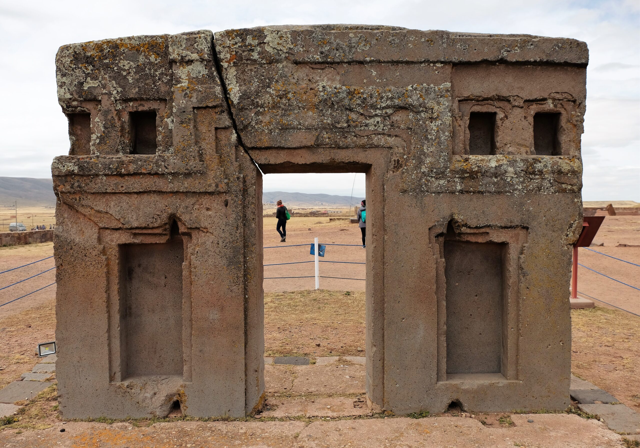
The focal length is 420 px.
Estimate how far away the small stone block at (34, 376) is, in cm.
494.9
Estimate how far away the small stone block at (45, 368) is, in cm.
516.8
